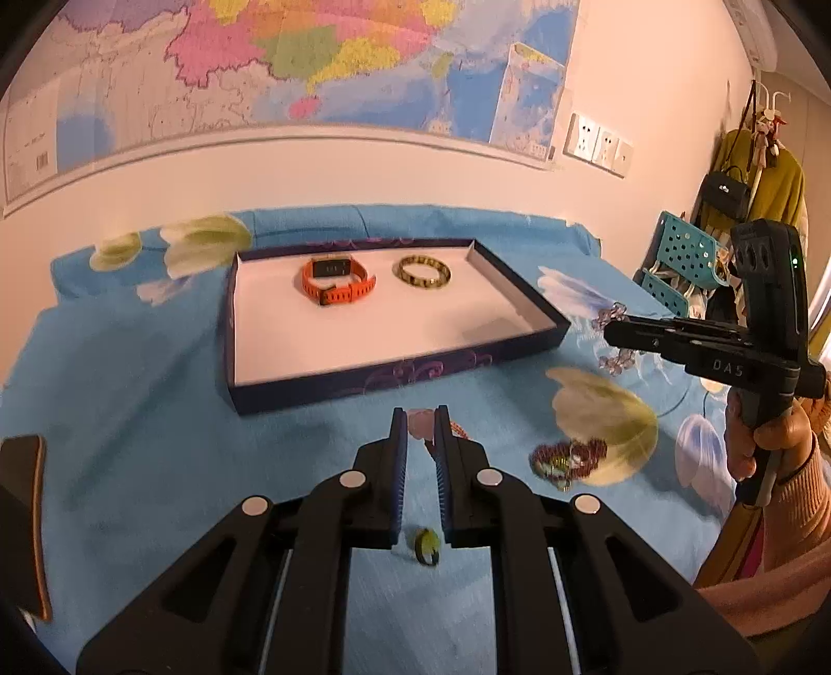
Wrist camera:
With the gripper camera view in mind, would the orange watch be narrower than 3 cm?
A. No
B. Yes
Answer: A
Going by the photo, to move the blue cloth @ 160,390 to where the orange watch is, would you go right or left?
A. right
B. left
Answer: A
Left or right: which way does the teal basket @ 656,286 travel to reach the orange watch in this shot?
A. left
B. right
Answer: A
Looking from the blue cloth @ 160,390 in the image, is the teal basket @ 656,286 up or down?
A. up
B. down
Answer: A
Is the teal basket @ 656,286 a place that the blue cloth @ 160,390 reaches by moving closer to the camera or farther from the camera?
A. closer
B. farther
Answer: B
